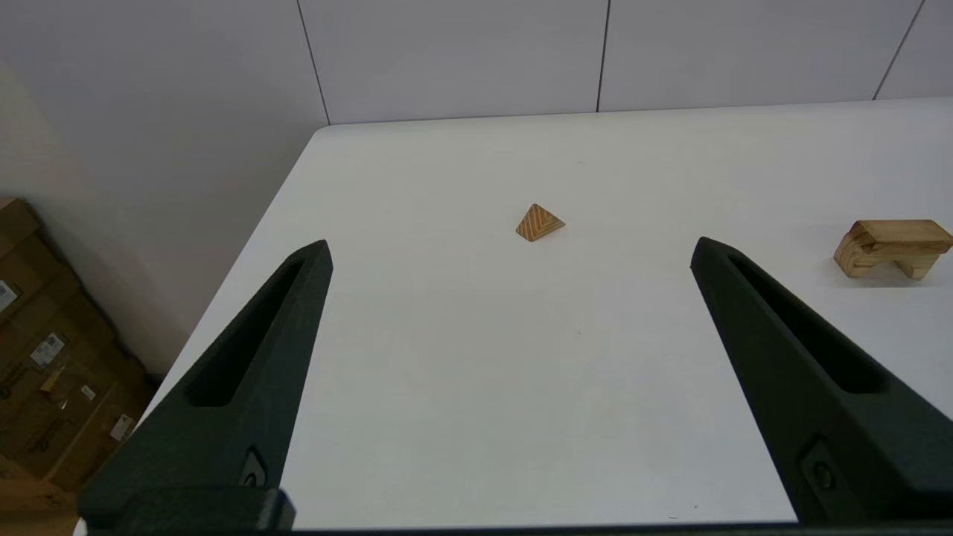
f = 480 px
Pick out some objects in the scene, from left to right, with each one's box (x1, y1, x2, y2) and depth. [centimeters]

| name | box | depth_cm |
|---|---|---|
| brown cardboard box | [0, 267, 80, 363] | 89.4 |
| brown cardboard box | [0, 198, 39, 258] | 84.0 |
| brown cardboard box | [0, 292, 114, 427] | 98.2 |
| brown cardboard box | [0, 234, 60, 322] | 87.4 |
| brown cardboard box | [0, 361, 115, 478] | 90.8 |
| brown cardboard box | [48, 383, 146, 491] | 110.0 |
| wooden triangular block | [516, 204, 564, 242] | 47.2 |
| wooden bridge block | [834, 220, 953, 279] | 38.3 |

